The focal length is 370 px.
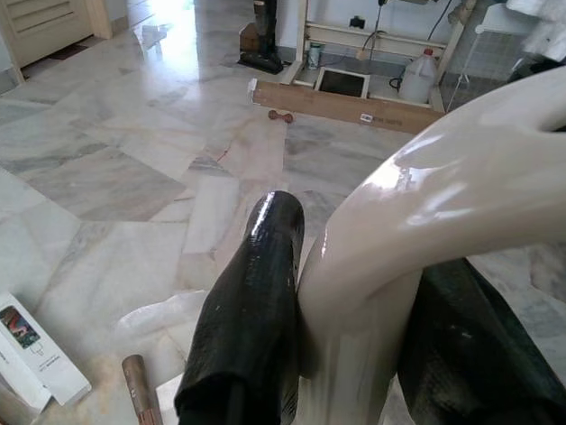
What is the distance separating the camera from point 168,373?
76.1cm

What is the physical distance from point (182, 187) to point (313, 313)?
118.5 cm

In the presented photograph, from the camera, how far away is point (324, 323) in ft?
0.208

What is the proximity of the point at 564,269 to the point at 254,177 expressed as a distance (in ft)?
3.227

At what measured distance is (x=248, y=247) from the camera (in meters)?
0.070

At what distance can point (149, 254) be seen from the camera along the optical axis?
0.982 metres

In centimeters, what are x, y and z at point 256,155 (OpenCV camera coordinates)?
(-10.0, -21.2, 135.9)

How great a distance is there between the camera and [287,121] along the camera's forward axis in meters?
1.559

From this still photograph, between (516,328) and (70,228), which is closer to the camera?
(516,328)

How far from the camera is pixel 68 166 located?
122.9 cm

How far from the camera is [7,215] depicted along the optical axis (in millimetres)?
1044

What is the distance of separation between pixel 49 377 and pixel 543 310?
115.5cm

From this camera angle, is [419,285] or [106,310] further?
[106,310]

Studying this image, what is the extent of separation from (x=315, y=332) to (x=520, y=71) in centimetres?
141.5

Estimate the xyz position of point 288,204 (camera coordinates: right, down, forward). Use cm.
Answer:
(0.1, -0.2, 9.1)

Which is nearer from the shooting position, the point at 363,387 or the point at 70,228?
the point at 363,387

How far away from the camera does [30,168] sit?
120.4 cm

